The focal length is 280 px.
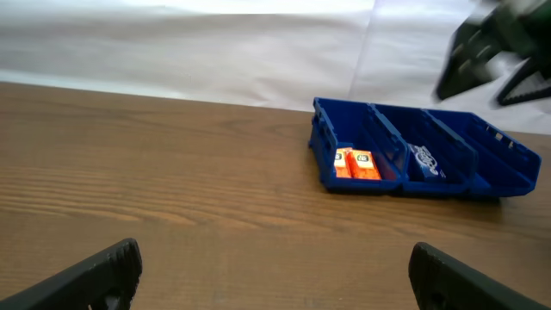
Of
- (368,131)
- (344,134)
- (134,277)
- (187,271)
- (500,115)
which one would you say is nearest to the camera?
(134,277)

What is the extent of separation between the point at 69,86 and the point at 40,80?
5.7 centimetres

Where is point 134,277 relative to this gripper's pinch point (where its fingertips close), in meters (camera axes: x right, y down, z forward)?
(-0.047, 0.007, 0.000)

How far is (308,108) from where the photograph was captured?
0.615 metres

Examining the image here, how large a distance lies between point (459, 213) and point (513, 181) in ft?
0.353

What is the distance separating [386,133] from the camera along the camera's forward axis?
16.03 inches

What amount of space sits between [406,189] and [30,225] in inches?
17.63

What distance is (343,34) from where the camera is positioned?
535 mm

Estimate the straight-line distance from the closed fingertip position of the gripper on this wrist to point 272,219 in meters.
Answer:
0.246

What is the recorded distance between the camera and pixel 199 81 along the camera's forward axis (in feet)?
1.918

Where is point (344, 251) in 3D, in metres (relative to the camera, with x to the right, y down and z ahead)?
(0.084, 0.107, 0.309)

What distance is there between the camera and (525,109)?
635 mm

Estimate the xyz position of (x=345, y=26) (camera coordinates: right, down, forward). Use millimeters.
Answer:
(145, -246, 527)

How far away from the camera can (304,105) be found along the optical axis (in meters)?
0.612

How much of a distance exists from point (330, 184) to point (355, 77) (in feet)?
0.986

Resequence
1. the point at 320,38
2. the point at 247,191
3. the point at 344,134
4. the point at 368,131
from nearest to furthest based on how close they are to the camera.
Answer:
the point at 247,191 < the point at 368,131 < the point at 344,134 < the point at 320,38

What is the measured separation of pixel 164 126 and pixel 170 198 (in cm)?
19.5

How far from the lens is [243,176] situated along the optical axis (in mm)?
403

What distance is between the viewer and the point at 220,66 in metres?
0.568

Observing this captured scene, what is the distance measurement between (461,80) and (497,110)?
1.568ft

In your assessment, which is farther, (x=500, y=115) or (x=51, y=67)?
(x=500, y=115)

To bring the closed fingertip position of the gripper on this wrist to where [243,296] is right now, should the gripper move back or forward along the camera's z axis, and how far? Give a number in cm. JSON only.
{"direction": "forward", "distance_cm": 15.7}

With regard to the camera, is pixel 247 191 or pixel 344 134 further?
pixel 344 134

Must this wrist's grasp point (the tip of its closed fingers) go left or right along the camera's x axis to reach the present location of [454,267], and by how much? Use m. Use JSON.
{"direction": "right", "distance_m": 0.049}

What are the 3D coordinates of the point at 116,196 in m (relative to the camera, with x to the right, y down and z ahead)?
(-0.188, 0.050, 0.341)

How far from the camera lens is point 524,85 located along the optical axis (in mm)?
317
